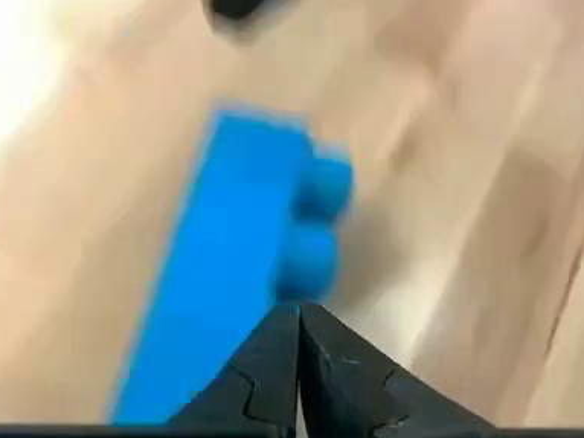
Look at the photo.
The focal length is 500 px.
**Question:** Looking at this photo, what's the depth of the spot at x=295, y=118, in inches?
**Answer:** Estimated at 9 in.

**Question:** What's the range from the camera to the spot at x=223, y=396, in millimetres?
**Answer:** It's about 63 mm away.

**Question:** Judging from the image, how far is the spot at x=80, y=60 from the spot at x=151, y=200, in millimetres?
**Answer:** Close to 85 mm.

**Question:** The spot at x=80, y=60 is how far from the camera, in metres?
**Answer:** Depth: 0.23 m.

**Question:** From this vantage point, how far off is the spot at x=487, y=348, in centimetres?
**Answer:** Roughly 19 cm.

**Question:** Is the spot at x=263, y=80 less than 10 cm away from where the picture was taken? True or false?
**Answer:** False.

